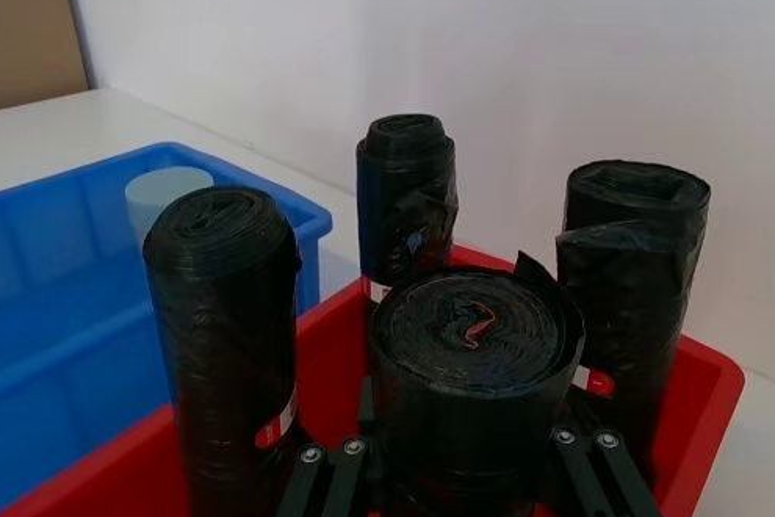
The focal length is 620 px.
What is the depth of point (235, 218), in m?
0.173
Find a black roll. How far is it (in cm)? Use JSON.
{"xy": [221, 260], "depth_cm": 16.3}
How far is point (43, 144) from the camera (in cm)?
60.2
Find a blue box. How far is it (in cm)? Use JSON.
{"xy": [52, 351], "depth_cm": 26.0}
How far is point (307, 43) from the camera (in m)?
0.505
